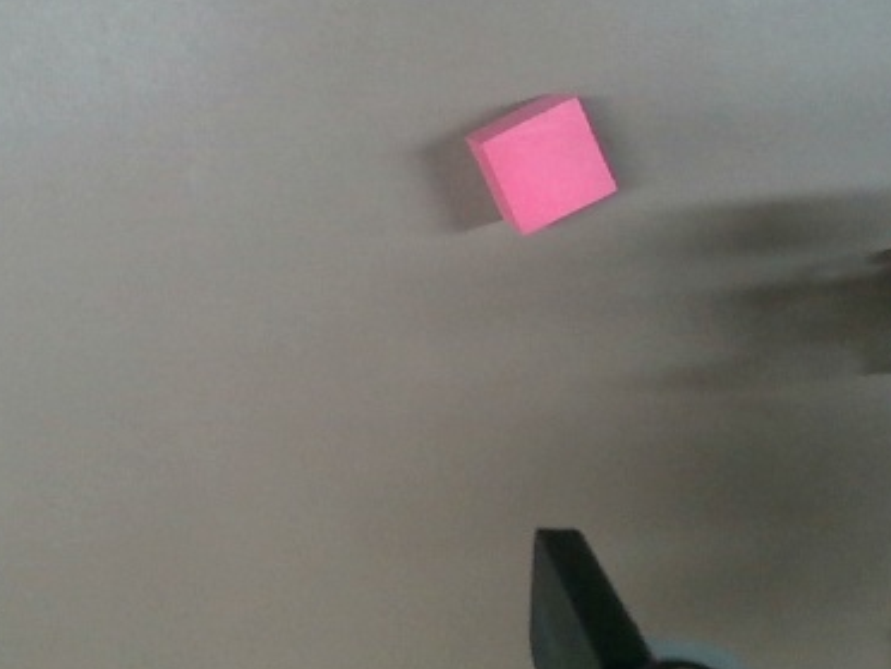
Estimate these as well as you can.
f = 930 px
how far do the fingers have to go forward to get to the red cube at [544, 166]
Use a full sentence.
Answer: Along the gripper's pointing direction, the red cube at [544, 166] lies ahead of the fingertips by 367 mm.
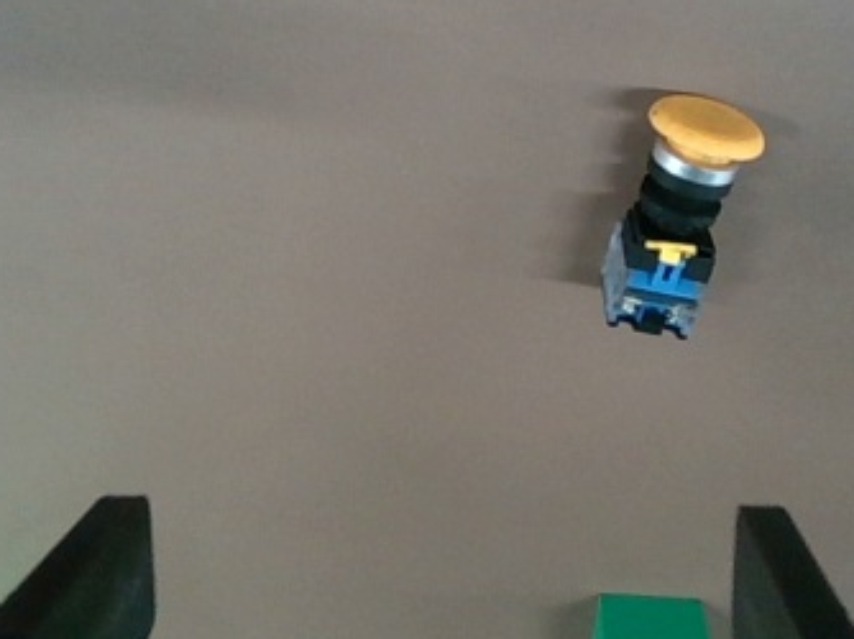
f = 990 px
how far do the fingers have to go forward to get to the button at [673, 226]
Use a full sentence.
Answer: Along the gripper's pointing direction, the button at [673, 226] lies ahead of the fingertips by 170 mm.
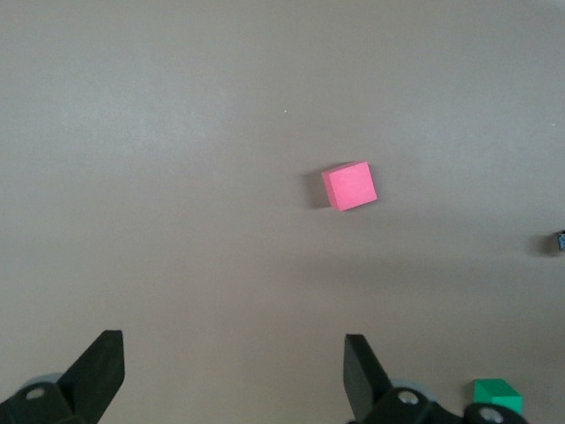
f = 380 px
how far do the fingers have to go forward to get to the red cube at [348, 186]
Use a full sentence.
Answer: Along the gripper's pointing direction, the red cube at [348, 186] lies ahead of the fingertips by 398 mm.
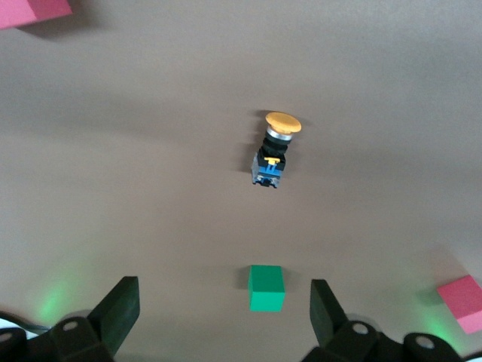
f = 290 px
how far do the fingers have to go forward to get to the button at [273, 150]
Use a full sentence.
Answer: Along the gripper's pointing direction, the button at [273, 150] lies ahead of the fingertips by 159 mm.
